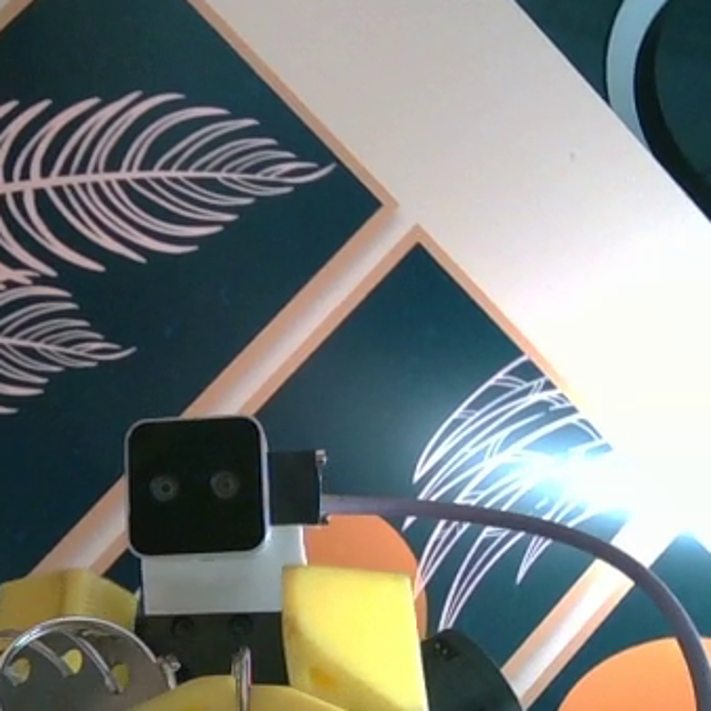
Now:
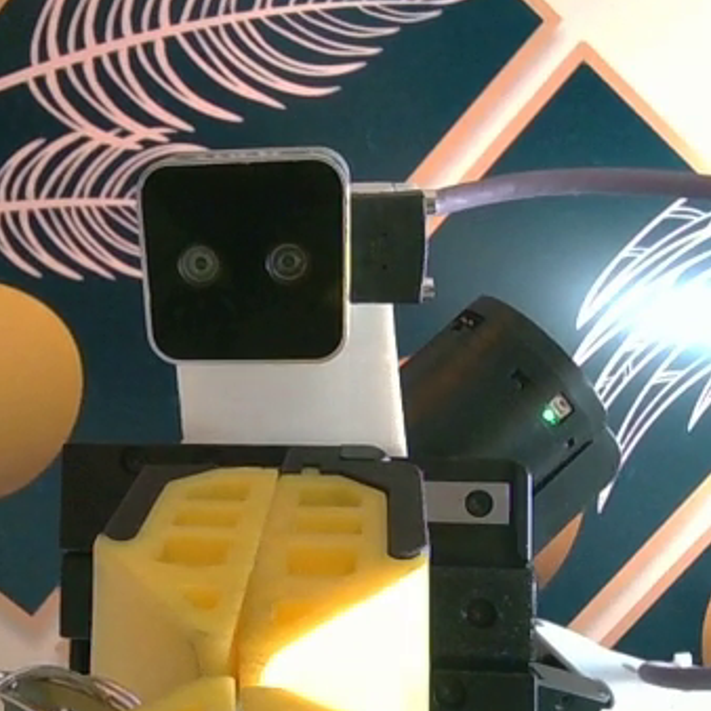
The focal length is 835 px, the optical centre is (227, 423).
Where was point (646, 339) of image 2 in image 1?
[477, 496]
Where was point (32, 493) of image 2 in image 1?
out of view
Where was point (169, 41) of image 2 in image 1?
[39, 192]
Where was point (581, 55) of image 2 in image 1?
[416, 237]
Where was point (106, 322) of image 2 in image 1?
out of view
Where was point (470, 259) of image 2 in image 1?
[320, 412]
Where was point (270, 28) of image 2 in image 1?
[135, 189]
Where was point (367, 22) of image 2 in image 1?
[224, 191]
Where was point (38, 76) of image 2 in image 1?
out of view
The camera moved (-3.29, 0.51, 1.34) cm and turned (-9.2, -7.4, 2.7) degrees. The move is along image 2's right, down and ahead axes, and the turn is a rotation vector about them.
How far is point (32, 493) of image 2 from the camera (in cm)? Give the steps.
Match in image 1: out of view, so can't triangulate
Depth: about 66.6 cm
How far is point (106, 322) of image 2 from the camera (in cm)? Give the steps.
Match in image 1: out of view, so can't triangulate
Depth: about 64.4 cm
